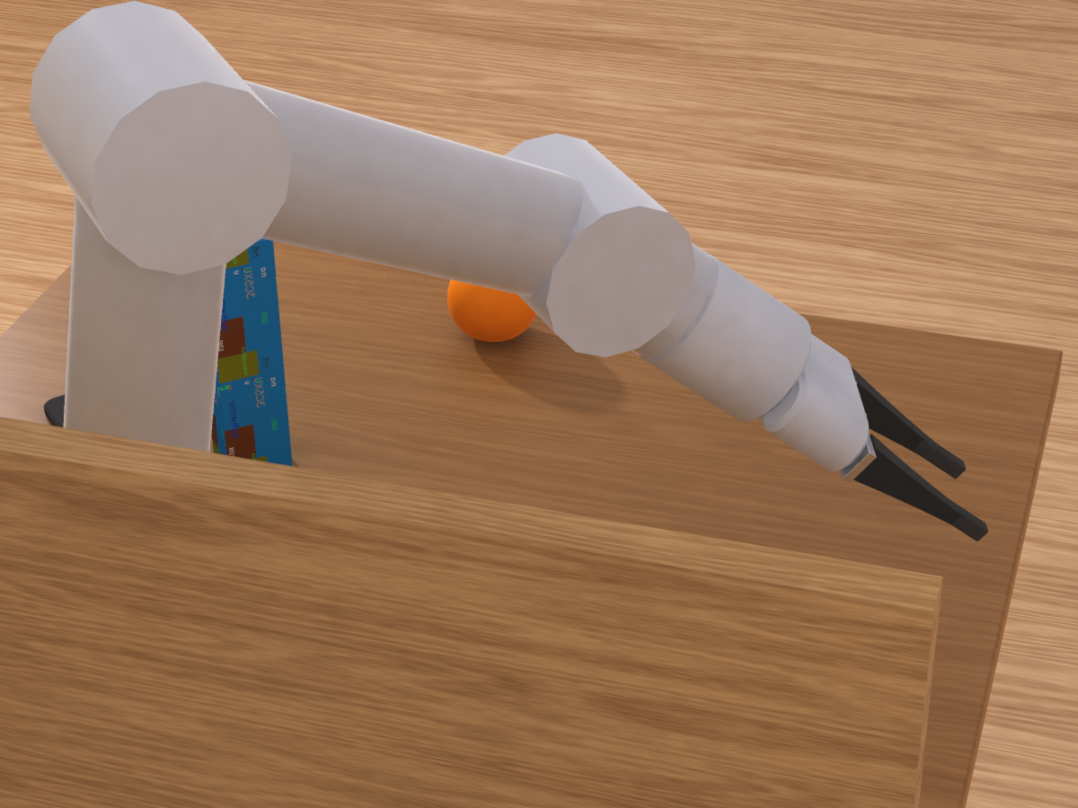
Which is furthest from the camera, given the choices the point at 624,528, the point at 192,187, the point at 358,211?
the point at 358,211

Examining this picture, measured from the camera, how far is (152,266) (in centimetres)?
103.2

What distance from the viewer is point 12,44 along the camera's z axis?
439.5 centimetres

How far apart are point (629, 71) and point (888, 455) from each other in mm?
2966

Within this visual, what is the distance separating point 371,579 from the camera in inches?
32.32

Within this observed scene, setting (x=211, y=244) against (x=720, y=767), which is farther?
(x=211, y=244)

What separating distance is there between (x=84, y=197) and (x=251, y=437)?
59.2 cm

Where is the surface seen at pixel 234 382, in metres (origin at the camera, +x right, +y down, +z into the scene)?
(-0.209, -0.015, 1.567)

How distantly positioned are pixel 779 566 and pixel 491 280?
1.587ft

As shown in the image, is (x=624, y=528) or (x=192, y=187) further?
(x=192, y=187)

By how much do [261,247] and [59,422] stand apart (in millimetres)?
244

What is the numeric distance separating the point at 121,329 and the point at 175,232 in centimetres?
6.5

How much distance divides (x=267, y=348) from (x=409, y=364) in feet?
0.64

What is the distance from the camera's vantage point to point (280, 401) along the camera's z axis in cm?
159.1

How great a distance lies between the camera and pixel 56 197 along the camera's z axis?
12.648ft

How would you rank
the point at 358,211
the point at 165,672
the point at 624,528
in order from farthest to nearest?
the point at 358,211, the point at 165,672, the point at 624,528

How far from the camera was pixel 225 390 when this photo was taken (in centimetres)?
156.7

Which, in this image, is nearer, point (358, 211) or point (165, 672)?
point (165, 672)

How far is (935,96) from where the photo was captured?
4.15m

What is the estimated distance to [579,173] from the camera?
128.4 cm

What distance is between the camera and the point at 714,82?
13.817 ft

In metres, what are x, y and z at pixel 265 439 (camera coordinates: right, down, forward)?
(-0.192, 0.025, 1.601)

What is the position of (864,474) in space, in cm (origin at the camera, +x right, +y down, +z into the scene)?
(19.5, 4.2, 136.5)
